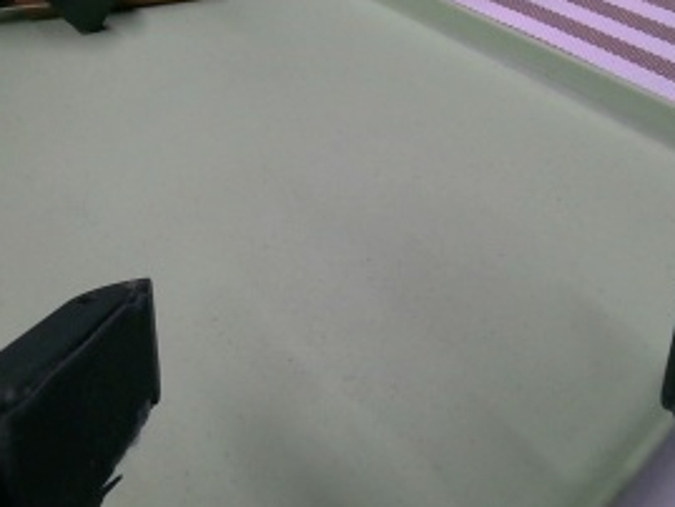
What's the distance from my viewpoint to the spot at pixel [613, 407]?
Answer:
12.6cm
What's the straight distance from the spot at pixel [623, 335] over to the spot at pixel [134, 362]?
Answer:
11.9cm
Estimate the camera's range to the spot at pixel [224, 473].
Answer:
12.7cm
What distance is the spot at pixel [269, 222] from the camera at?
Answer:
17.4cm
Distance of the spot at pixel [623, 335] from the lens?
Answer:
13.8cm
